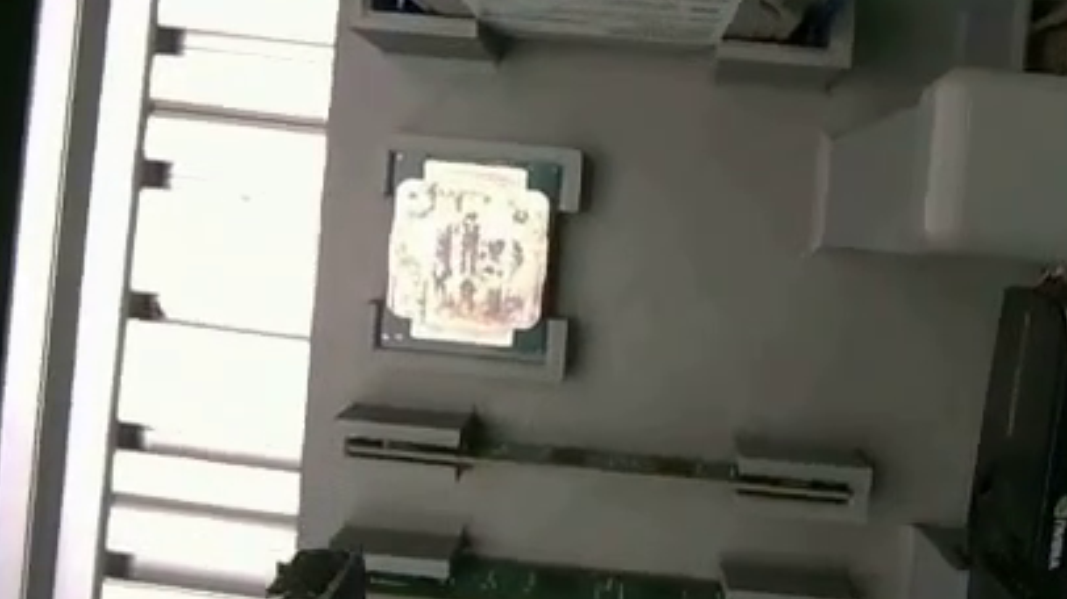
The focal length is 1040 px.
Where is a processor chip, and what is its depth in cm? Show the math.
Pixel: (471, 227)
Endpoints: (460, 342), (477, 164)
Size in pixels = sqrt((477 - 460)**2 + (342 - 164)**2) = 179 px
Physical size ~ 4.8 cm
Depth = focal length * physical size / size in pixels = 1040 * 4.8 / 179 = 27.9 cm
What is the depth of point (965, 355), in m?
0.29
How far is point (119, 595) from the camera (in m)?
0.31
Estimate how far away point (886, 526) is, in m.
0.29
